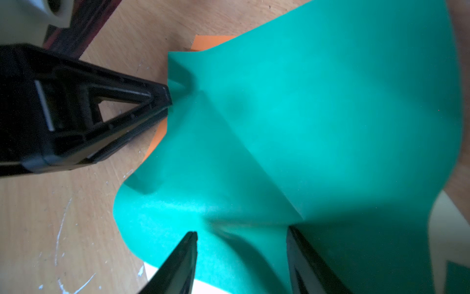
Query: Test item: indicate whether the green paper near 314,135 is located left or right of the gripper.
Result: Right
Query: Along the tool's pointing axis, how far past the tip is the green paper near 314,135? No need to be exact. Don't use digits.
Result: Thirty-one millimetres
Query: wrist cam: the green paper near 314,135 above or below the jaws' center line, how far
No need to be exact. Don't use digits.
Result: Forty-eight millimetres up
